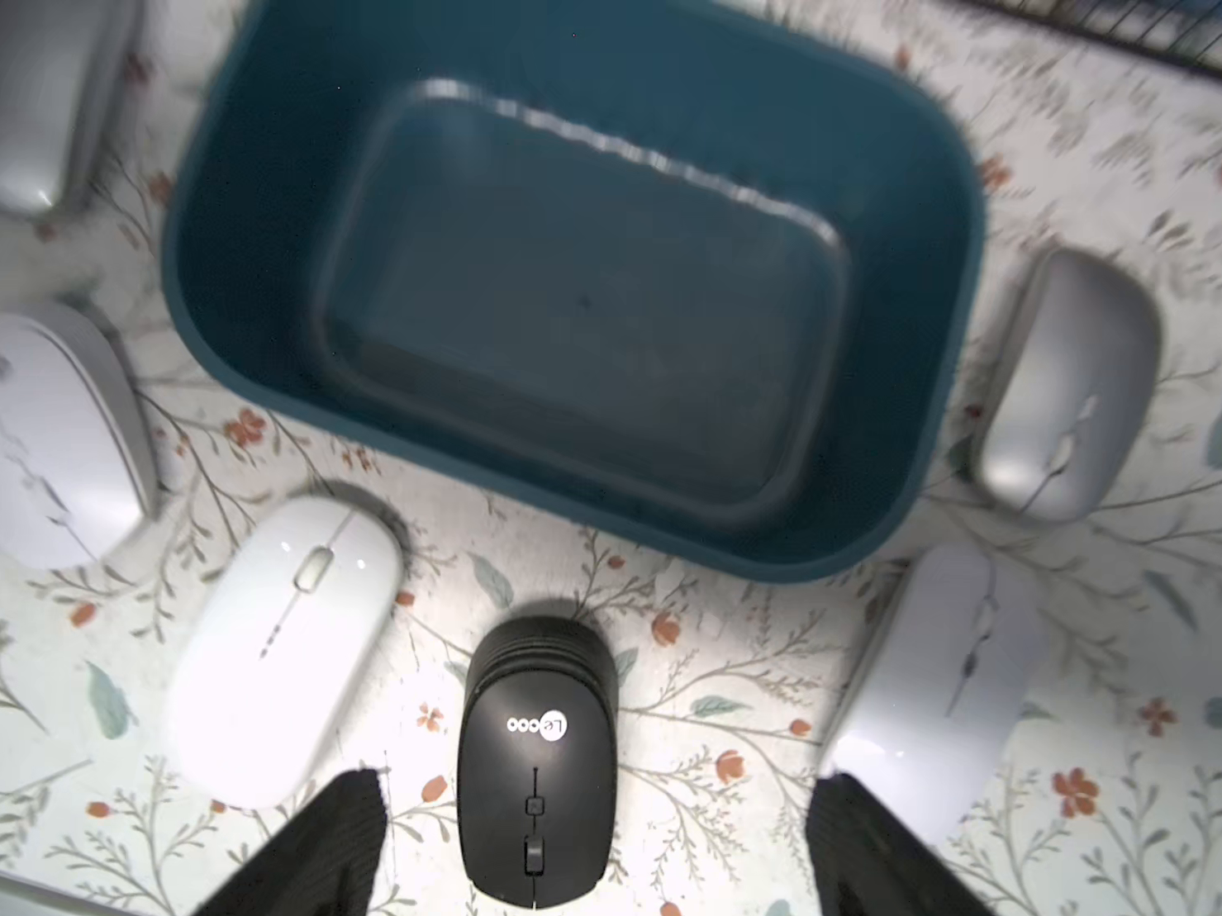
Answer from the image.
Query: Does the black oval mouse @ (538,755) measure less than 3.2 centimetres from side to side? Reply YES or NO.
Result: NO
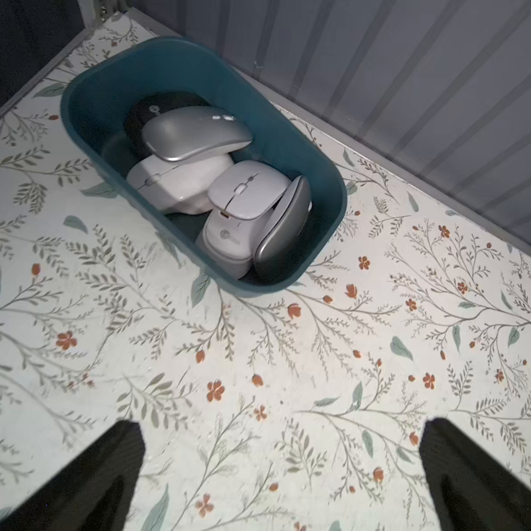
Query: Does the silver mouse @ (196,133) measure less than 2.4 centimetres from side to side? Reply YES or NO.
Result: NO
